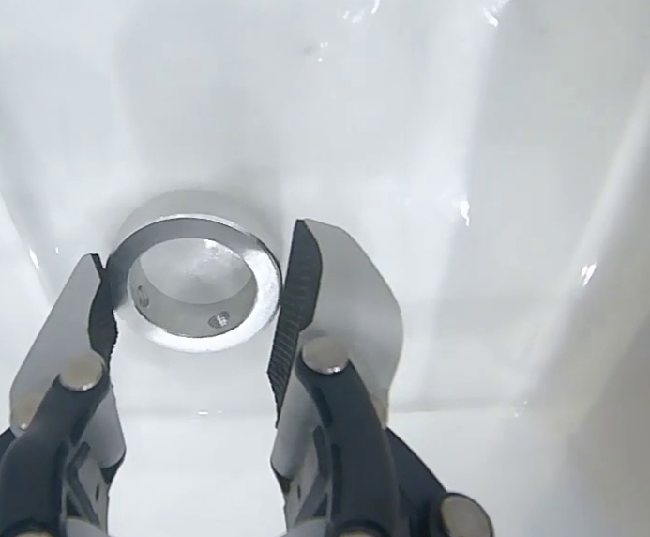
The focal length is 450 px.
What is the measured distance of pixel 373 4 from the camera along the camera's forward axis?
0.103 meters

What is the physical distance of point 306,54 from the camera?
0.108 m

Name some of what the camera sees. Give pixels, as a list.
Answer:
- ring (186,316)
- clear tray (475,23)

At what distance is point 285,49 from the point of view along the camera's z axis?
10.6 cm

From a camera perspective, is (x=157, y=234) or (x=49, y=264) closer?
(x=157, y=234)

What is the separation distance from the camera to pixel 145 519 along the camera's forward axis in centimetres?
23.2

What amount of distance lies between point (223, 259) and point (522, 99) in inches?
3.53

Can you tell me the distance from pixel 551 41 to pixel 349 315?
0.083 metres

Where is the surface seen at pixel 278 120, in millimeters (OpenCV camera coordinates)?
(-13, -38, 117)

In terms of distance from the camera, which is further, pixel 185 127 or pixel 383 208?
pixel 383 208

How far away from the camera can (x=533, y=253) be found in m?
0.156

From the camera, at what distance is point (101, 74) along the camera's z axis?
0.330 ft

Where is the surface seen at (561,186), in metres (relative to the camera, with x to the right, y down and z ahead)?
(0.066, -0.023, 0.142)

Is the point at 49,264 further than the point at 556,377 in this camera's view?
No

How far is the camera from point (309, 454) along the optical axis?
88 millimetres

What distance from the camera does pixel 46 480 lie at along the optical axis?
6.2 centimetres

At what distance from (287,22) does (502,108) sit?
0.061 metres

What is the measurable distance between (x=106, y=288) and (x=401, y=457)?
0.076 meters
